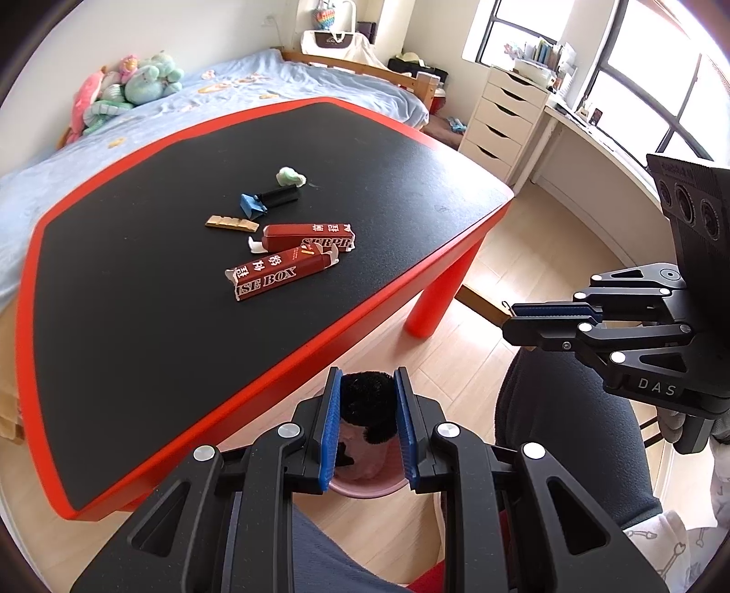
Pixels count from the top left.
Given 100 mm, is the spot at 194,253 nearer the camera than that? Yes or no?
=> no
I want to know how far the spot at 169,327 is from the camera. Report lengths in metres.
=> about 0.179 m
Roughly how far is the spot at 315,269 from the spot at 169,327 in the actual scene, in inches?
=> about 5.1 in
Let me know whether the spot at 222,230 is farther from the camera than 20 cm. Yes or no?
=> yes
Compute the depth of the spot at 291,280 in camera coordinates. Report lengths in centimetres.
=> about 22.1 cm
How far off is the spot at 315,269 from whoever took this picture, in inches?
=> about 9.0 in
